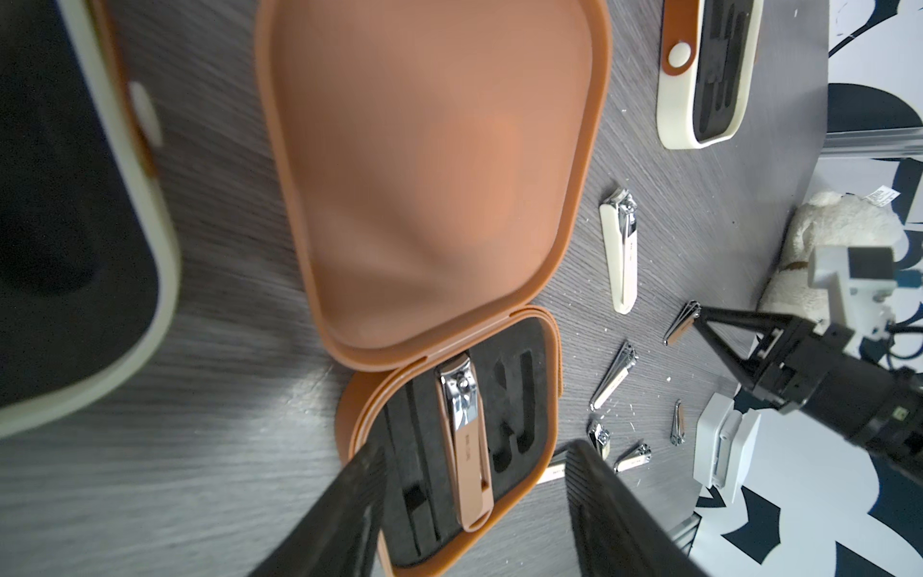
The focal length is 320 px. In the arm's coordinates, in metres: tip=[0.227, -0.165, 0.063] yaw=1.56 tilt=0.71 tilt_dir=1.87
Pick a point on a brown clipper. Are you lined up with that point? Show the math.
Brown clipper: pixel (467, 439)
Where the gripper would land if lowered straight down: (414, 407)
Offset right in the image ≈ 0.022 m
Offset up in the image ≈ -0.024 m
Image right, in the arm's axes = (cos(yaw), sin(yaw)) = (cos(1.56), sin(1.56)) = (0.011, 1.000)
Image up, in the arm's axes = (-sin(yaw), cos(yaw)) = (-1.000, 0.011)
Move = offset right × image right + offset up × image up = 0.022 × (0.011, 1.000) + (-0.024) × (-1.000, 0.011) = (0.024, 0.022) m
New position = tip + move = (0.227, -0.165) + (0.024, 0.022) = (0.251, -0.143) m
Length of the move = √(0.024² + 0.022²) = 0.033 m
Lined up (within 0.02 m)? 0.033 ≥ 0.02, so no
